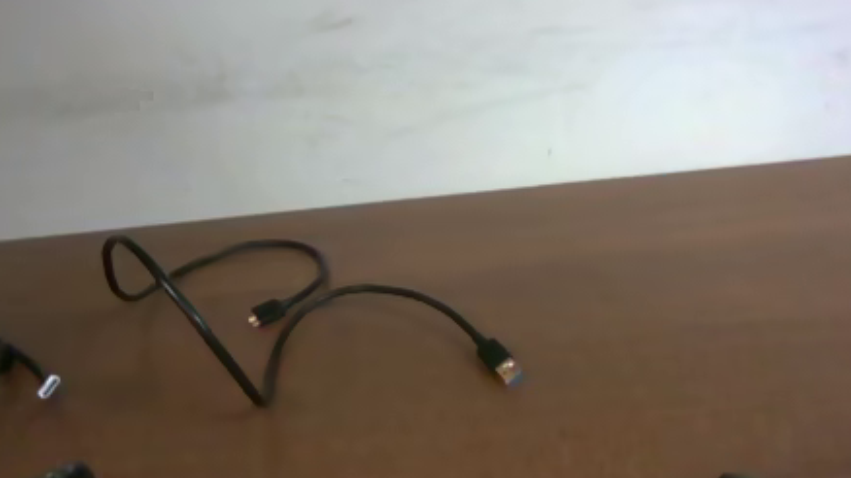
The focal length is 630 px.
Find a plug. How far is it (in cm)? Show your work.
Pixel: (494, 354)
Opposite edges: (482, 343), (519, 380)
Apparent size = sqrt((519 - 482)^2 + (380 - 343)^2) = 52 px
True size ≈ 3.3 cm
Distance = focal length * true size / apparent size = 630 * 3.3 / 52 = 40.0 cm
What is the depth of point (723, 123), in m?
0.60
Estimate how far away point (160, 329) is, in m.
0.46
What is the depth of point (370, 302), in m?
0.47
